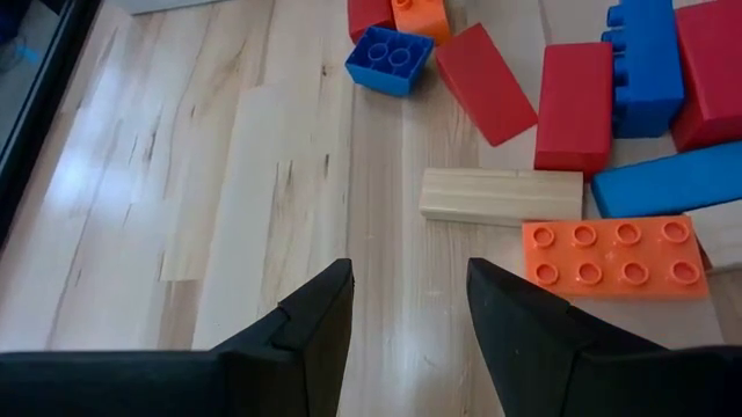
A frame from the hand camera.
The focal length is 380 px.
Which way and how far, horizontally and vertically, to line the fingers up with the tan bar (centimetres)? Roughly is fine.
5 to the right / 0 up

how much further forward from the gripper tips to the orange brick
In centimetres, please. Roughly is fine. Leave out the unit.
4

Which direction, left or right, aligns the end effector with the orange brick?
right

